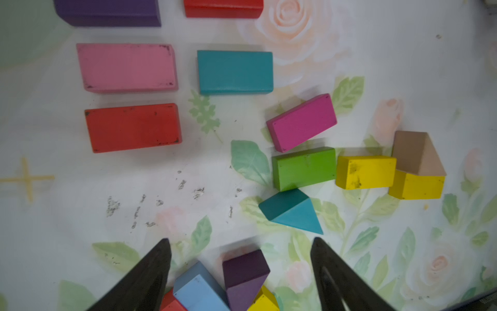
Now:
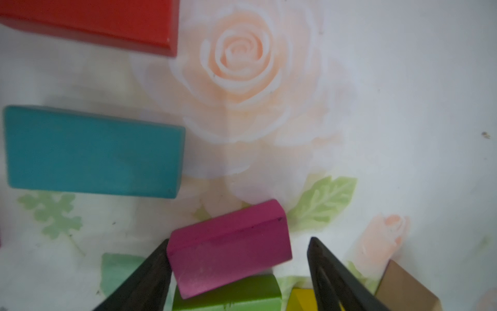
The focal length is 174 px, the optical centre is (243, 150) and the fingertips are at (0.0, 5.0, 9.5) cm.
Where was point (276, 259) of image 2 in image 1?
[329, 124]
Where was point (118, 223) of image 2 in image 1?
[237, 121]
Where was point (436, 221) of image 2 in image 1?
[421, 101]
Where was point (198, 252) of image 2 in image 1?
[287, 122]
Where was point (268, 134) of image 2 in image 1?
[309, 55]
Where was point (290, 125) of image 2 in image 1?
[320, 48]
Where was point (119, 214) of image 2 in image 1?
[237, 115]
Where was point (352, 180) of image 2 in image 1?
[361, 78]
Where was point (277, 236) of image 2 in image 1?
[328, 109]
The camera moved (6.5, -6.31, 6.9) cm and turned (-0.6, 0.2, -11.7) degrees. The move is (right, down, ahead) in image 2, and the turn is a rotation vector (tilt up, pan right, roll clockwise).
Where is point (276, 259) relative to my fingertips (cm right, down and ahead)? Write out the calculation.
Same point in image 1: (329, 124)
Lens distortion: small
With the camera's turn undone = (329, 124) rotated by (0.6, -0.2, 11.7) degrees = (332, 140)
Parallax in y = 140 - 259 = -119 px
Pixels from centre = 140 - 150 = -10 px
Depth = (focal length * move down - pixels from centre * move ahead) / parallax = (174 * (-6.31) - (-10) * 6.9) / (-119) = (-1097.94 - (-69)) / (-119) = -1028.94 / (-119) = 8.6 cm
Right of the camera ~ 1.6 cm
Down from the camera ~ 5.1 cm
From the fingertips = (right, down, depth) - fingertips = (1.6, 5.1, 8.6) - (0.0, 5.0, 9.5) = (1.6, 0.1, -0.9) cm
Would closing now pinch that exact spot? yes
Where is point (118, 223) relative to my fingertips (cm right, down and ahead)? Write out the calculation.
Same point in image 1: (237, 121)
Lens distortion: small
With the camera's turn undone = (237, 121) rotated by (0.6, -0.2, 11.7) degrees = (243, 118)
Parallax in x = 243 - 118 = 125 px
Pixels from centre = 243 - 243 = 0 px
Depth = (focal length * move right - pixels from centre * move ahead) / parallax = (174 * 6.5 - 0 * 6.9) / 125 = (1131 - 0) / 125 = 1131 / 125 = 9.0 cm
Right of the camera ~ -6.5 cm
Down from the camera ~ 3.6 cm
From the fingertips = (right, down, depth) - fingertips = (-6.5, 3.6, 9.0) - (0.0, 5.0, 9.5) = (-6.5, -1.4, -0.5) cm
Would closing now pinch that exact spot? no
